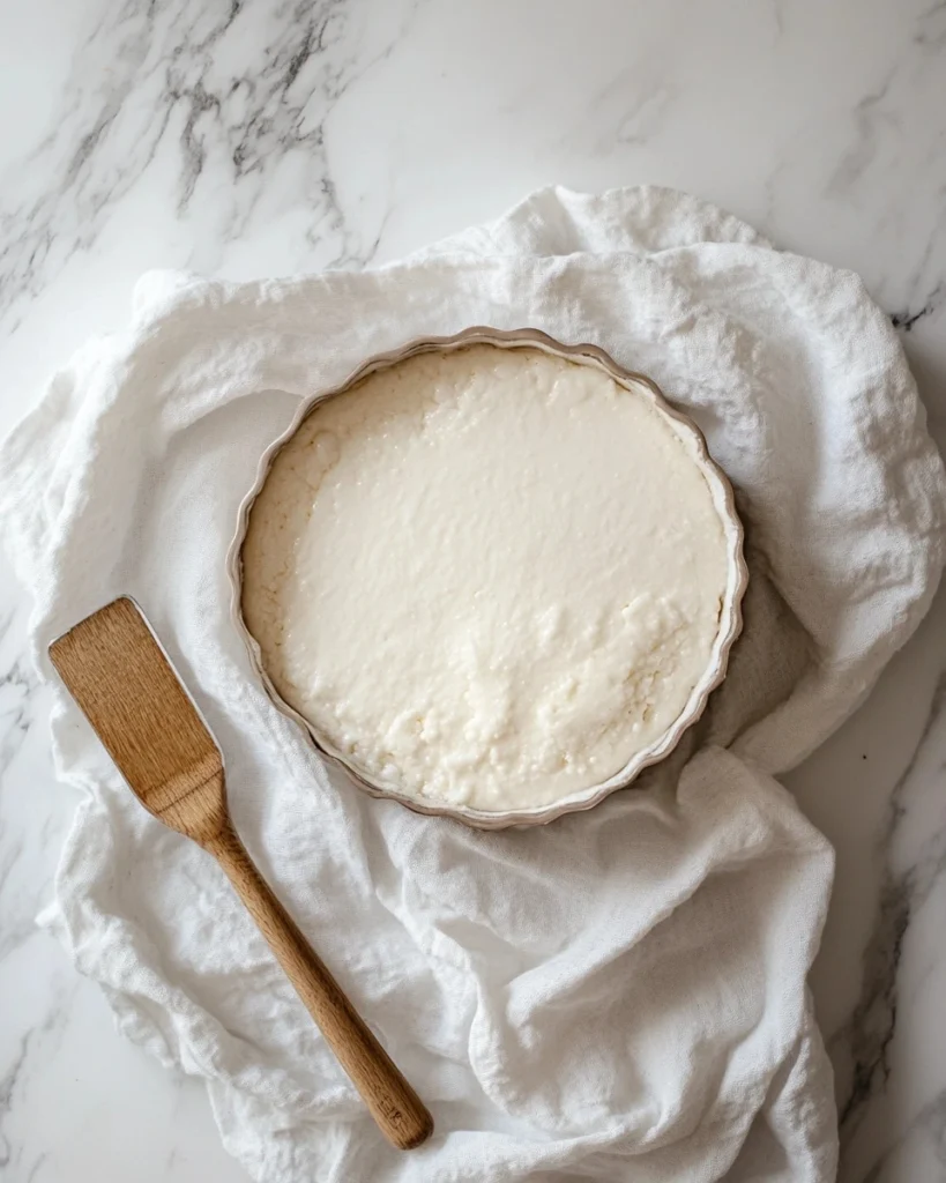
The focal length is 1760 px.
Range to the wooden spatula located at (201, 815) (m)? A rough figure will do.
0.87 metres.
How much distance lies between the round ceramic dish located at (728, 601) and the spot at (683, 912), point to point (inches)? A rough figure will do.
7 inches.
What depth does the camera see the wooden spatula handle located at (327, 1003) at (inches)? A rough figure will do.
34 inches.
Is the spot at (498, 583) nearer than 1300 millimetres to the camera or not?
Yes.
